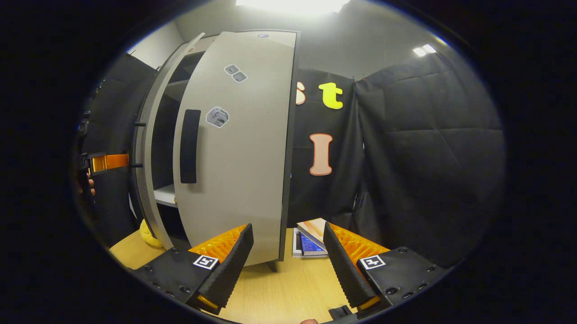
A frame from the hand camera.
(1) Compute the depth of the point at (359, 135) in camera coordinates. Report lengths in cm. Digits only.
Solution: 98.9
(2) Compute the norm of the vector from the point at (345, 237) to the point at (321, 204). Report lengths in cm. Digits only.
Solution: 96.9
(3) The point at (347, 100) is how far from the point at (237, 224)? Report lengths in cm. Digits only.
Solution: 121.6
(4) Which is the more faraway one, the point at (385, 91) or the point at (354, 263)?
Solution: point at (385, 91)
(5) Give me the direct distance from the point at (385, 91) to the point at (359, 135). Report lengths in cm. Digits only.
Solution: 44.3
(6) Of the point at (237, 224) and the point at (347, 100), which sits deeper in the scene?
Solution: point at (347, 100)
(7) Guess how far the point at (321, 204) is from the lens. Report lengths in cm. Digits only.
Solution: 102.2
(8) Camera-to-point at (345, 237) range? Report lengths in cm. Digits only.
Solution: 10.6
